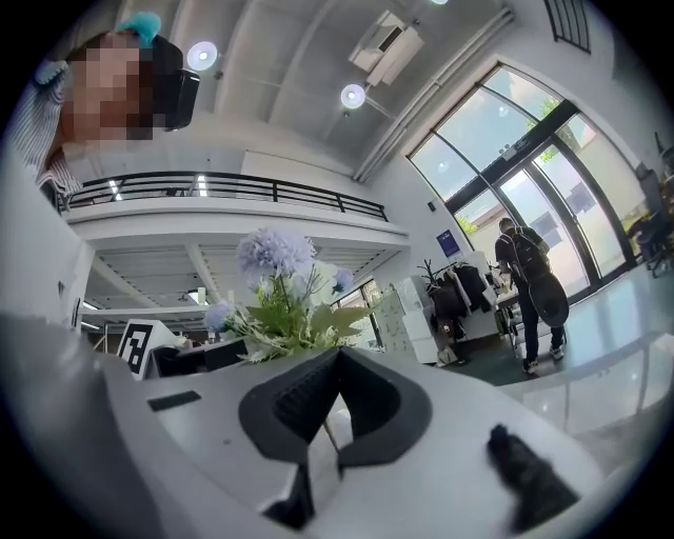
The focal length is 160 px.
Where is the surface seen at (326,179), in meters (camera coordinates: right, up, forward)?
(-0.355, 2.224, 3.663)

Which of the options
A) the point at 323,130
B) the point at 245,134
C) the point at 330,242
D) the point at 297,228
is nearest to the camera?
the point at 297,228

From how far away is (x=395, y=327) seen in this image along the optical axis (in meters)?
3.222

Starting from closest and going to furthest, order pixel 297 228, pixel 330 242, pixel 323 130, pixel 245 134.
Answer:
pixel 297 228 → pixel 330 242 → pixel 245 134 → pixel 323 130

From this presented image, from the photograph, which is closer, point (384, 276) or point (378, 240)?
point (378, 240)

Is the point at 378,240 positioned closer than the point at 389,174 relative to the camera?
Yes

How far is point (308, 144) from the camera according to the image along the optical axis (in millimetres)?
3771

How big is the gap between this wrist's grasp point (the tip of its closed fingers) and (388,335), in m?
3.764

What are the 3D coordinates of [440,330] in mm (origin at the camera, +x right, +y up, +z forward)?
(1544, -961, 2142)

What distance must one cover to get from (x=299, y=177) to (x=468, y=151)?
12.027 feet

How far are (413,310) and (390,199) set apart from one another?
2752mm

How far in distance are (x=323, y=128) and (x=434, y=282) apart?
463.0 centimetres

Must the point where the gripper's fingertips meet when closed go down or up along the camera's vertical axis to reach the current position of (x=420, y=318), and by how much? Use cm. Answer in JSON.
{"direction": "down", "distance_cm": 86.6}

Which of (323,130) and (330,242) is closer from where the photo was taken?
(330,242)

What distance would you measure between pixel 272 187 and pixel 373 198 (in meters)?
2.827

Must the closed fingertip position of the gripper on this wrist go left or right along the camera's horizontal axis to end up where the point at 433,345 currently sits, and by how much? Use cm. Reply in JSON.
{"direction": "right", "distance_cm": 162.9}

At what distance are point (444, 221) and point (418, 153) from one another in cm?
207.7

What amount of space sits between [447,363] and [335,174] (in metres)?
4.918

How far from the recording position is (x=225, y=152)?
2.920 metres

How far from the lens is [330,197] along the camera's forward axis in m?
3.177

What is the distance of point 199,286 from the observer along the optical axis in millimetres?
2609

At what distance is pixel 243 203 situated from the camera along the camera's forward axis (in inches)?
68.88

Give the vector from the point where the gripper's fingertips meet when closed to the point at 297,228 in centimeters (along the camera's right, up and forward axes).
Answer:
(-58.9, 59.0, 198.7)

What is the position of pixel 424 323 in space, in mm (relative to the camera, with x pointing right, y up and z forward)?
(1500, -996, 2572)

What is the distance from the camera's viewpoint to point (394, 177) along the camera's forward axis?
12.002 ft

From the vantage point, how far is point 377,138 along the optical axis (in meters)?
3.759

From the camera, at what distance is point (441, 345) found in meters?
2.386
